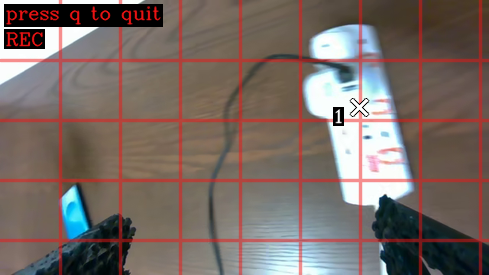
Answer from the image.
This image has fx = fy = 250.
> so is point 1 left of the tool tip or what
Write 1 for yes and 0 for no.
0
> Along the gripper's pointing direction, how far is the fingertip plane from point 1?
190 millimetres
